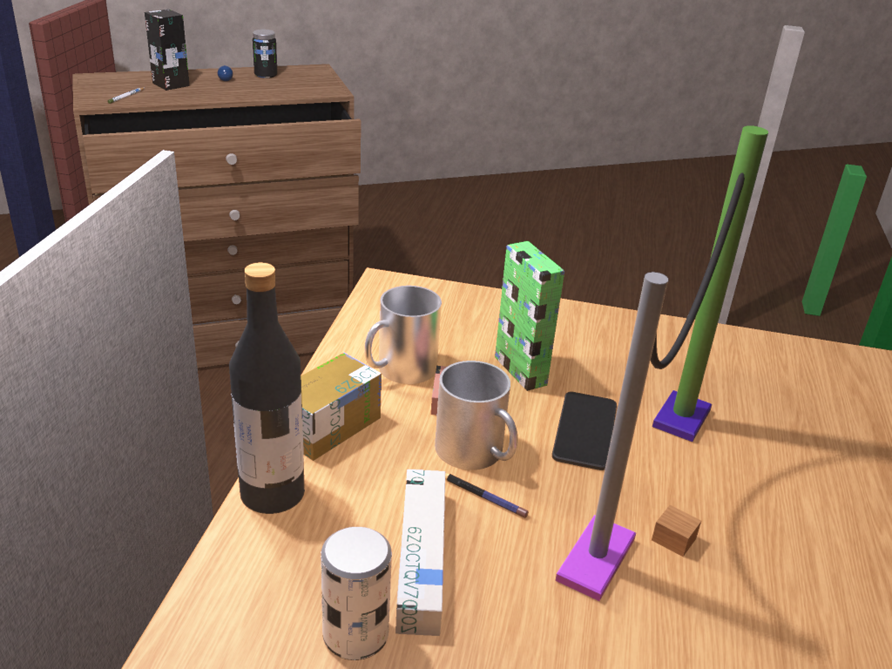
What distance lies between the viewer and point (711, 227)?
388.2cm

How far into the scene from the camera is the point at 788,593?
991mm

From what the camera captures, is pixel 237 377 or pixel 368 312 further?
pixel 368 312

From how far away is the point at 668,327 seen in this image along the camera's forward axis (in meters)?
1.45

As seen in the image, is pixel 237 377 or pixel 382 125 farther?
pixel 382 125

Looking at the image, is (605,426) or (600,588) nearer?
(600,588)

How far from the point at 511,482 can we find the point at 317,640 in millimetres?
324

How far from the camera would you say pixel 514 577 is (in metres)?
0.99

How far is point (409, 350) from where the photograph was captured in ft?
4.08

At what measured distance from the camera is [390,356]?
1259mm

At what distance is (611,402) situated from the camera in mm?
1253

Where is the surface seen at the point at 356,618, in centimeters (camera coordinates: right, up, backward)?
(-8.4, -26.6, -84.7)

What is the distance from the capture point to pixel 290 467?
1.02m

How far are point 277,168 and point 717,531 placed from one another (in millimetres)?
1652

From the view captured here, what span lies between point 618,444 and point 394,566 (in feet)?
0.93

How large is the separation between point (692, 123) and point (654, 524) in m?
3.74

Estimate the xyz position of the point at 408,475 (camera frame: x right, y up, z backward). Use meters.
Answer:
(-0.044, -0.165, -1.058)
